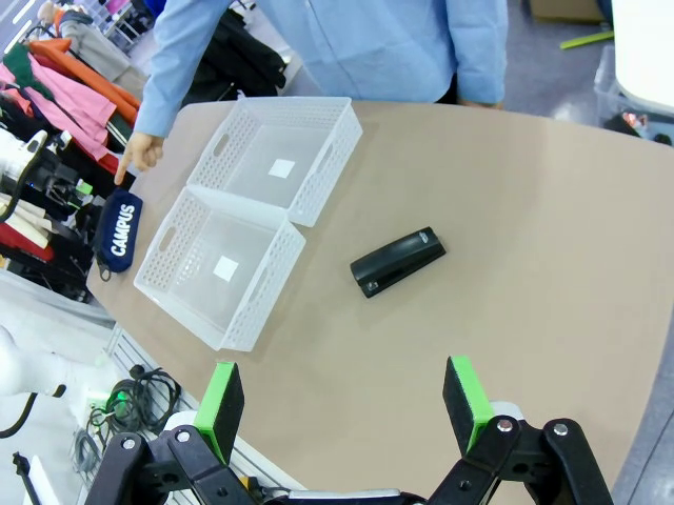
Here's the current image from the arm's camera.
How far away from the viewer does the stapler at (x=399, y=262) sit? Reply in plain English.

Roughly 457 mm.

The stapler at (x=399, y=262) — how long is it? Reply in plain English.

I'd guess 113 mm.

